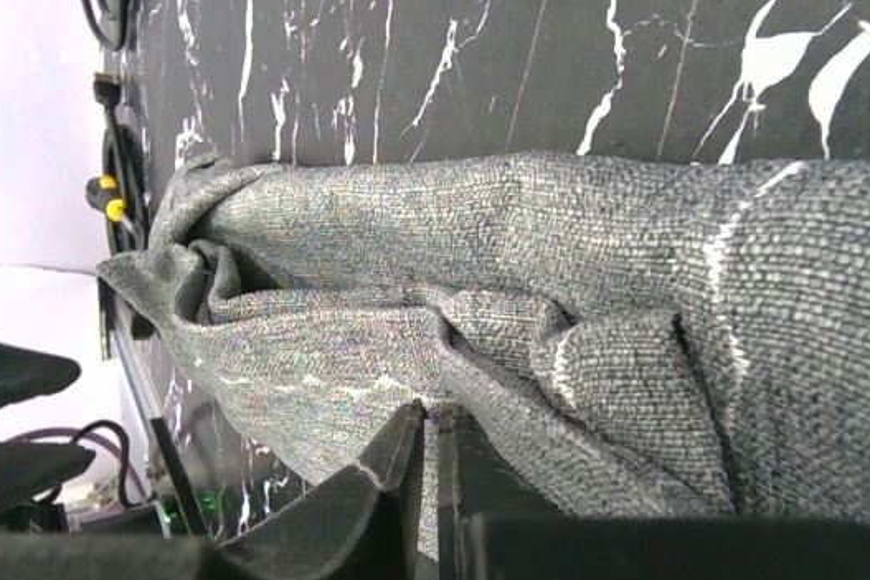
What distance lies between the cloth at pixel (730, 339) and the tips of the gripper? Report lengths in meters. 0.077m.
